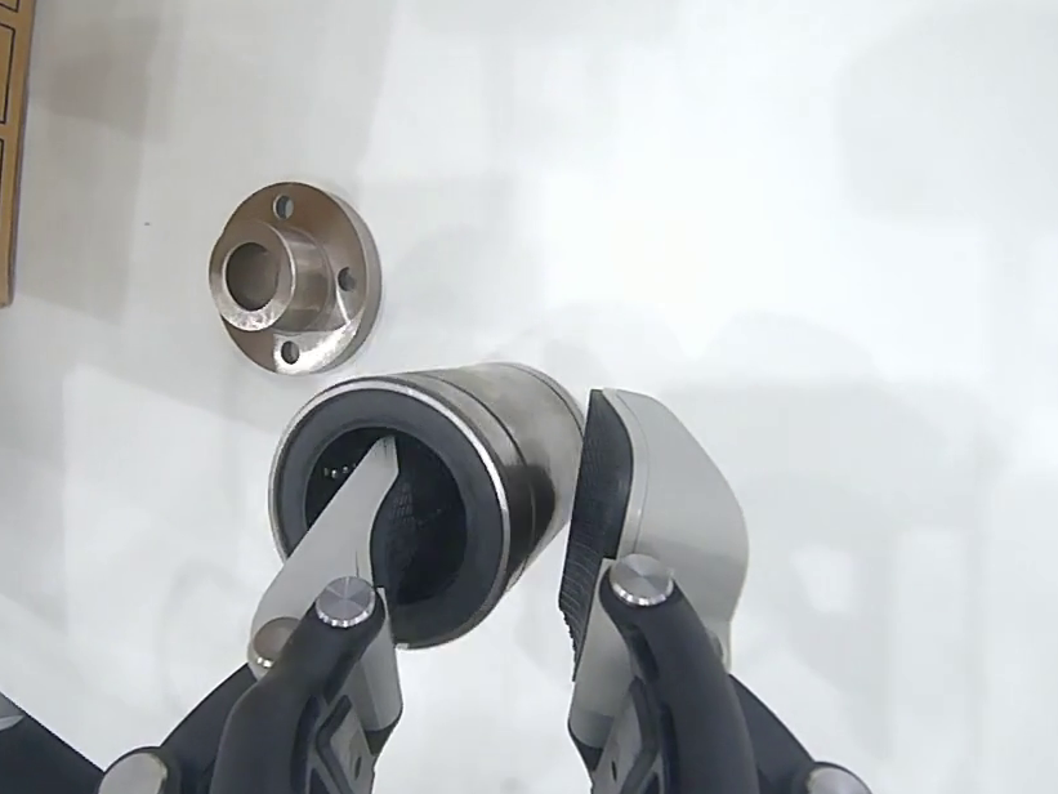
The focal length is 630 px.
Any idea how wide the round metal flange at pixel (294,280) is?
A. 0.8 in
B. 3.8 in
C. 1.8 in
C
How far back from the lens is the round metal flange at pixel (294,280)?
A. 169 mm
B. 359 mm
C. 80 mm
A
